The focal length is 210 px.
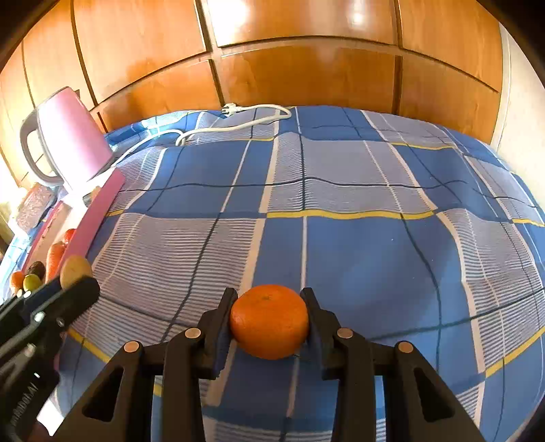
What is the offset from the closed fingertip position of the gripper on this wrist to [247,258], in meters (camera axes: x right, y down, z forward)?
(-0.017, -0.020, 0.027)

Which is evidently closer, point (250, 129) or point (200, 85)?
point (250, 129)

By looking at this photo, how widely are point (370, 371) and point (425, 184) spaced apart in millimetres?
225

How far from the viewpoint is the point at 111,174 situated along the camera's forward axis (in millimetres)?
237

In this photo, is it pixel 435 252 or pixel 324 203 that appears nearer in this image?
pixel 435 252

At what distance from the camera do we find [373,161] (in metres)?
0.222

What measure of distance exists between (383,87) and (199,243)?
0.467 metres

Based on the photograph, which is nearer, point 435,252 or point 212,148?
point 435,252

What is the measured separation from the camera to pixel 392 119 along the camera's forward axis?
309 mm

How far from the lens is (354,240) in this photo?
153 mm

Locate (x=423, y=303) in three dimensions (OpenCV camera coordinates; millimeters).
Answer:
(102, 43, 104)

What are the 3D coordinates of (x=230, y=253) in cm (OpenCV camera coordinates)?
(-2.9, 1.3, 16.1)

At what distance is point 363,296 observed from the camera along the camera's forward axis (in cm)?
12.2

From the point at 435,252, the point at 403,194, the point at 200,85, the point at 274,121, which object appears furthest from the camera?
the point at 200,85

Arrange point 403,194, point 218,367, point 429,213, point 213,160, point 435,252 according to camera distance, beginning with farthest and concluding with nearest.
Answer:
point 213,160 → point 403,194 → point 429,213 → point 435,252 → point 218,367

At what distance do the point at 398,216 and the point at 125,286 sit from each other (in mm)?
249

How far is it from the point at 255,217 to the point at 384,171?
0.160 m

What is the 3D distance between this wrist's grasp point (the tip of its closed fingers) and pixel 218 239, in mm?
70

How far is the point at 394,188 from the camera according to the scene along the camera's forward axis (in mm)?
188

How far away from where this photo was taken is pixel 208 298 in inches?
5.35

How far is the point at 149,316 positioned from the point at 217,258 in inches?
2.78

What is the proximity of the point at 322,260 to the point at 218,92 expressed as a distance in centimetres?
43.0

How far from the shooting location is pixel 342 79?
31.9 cm

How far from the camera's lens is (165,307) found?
13.3cm

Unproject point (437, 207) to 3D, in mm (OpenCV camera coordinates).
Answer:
(173, -30, 162)

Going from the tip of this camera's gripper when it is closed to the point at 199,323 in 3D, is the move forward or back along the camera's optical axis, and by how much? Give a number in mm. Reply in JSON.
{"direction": "back", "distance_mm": 44}

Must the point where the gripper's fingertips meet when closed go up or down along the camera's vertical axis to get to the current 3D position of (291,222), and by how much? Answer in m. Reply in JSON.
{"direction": "up", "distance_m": 0.049}
